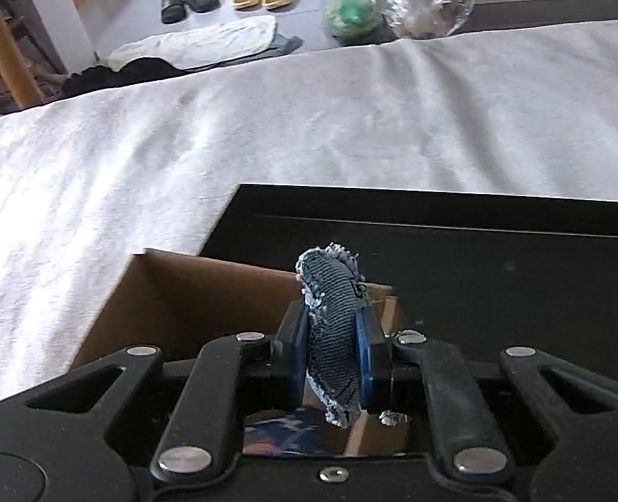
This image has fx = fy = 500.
A string stretched from the spot at pixel (243, 17) to the spot at pixel (312, 22) would measure 306 millimetres.
The spot at pixel (243, 17) is at a depth of 1656 millimetres.
The range from the camera to the spot at pixel (312, 22) is 1507 millimetres.
The straight-line distance between the spot at pixel (323, 124) and the spot at pixel (39, 348) is 327 millimetres.
